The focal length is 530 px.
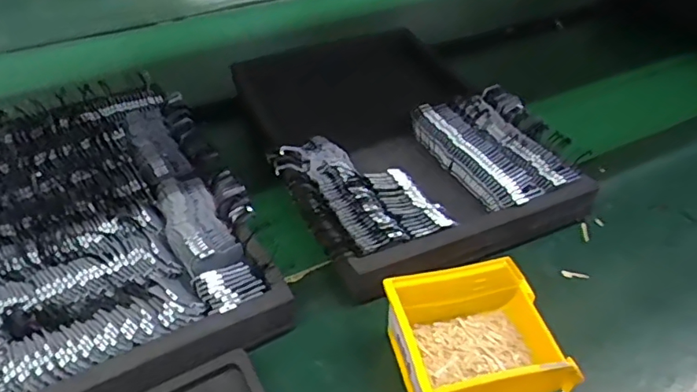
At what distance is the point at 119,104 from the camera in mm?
680

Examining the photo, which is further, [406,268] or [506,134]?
[506,134]

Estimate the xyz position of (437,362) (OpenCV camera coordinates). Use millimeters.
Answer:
(77, 143, 460)

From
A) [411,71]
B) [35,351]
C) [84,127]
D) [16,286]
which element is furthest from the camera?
[411,71]

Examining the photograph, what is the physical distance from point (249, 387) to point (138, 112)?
40.0cm

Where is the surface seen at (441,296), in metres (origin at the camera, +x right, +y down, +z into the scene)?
(0.081, 0.087, 0.466)

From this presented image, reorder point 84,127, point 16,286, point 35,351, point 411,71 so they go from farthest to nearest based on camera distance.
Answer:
point 411,71 > point 84,127 > point 16,286 > point 35,351

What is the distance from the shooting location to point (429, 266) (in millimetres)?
516

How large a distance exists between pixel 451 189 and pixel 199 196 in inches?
10.72

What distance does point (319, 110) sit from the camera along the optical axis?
757 mm

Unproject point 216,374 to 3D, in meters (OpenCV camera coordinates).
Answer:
(-0.110, 0.149, 0.447)

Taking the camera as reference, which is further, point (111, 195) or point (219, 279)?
point (111, 195)

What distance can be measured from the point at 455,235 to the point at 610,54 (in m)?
0.537

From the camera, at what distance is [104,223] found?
0.541 m

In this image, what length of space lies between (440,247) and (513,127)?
17.9cm

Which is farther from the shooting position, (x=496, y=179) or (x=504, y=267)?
(x=496, y=179)

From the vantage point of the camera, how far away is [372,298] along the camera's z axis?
49.7 centimetres

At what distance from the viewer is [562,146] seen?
0.568 meters

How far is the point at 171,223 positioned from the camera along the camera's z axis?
542 millimetres

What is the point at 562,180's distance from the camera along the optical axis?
52.7cm

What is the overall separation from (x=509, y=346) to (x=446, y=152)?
0.225 meters

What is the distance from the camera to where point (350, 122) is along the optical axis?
0.765 meters

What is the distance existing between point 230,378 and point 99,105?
0.414 metres
